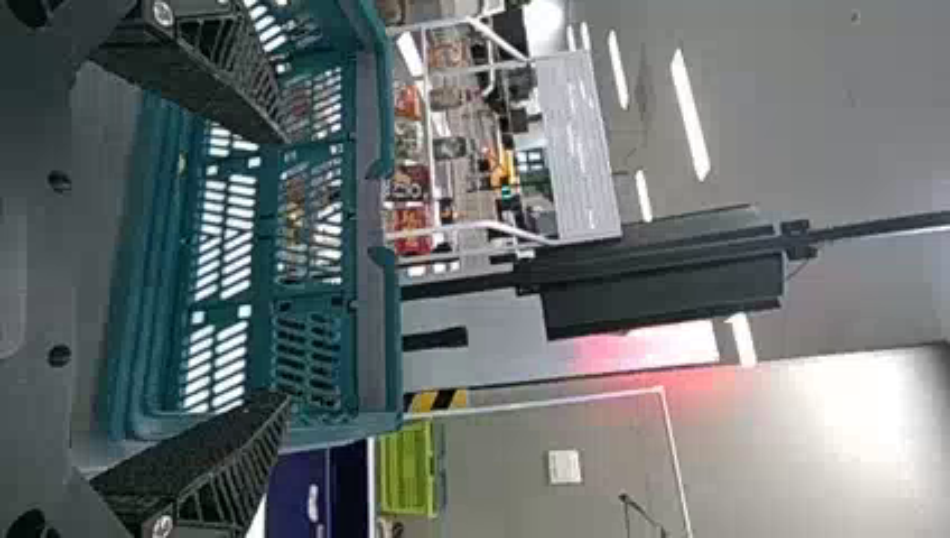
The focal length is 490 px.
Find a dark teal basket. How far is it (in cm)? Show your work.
Pixel: (256, 292)
Edge pixels: (126, 225), (382, 225)
Apparent span = 382 - 126 = 256 px
Actual span ≈ 24.7 cm
Depth = focal length · actual span / apparent span = 490 · 24.7 / 256 = 47.3 cm
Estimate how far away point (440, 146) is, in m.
1.45
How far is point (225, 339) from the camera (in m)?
0.49
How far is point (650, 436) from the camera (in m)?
1.98
